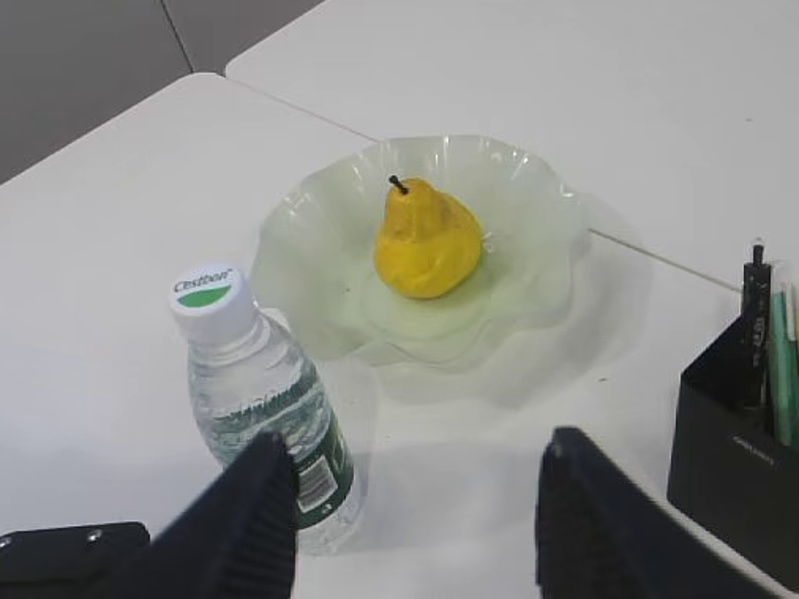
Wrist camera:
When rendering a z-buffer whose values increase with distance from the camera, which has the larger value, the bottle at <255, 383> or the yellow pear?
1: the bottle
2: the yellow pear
2
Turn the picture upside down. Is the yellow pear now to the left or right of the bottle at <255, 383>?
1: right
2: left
2
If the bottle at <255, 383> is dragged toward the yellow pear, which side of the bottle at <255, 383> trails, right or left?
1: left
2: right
1
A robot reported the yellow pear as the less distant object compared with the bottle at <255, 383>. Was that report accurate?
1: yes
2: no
2
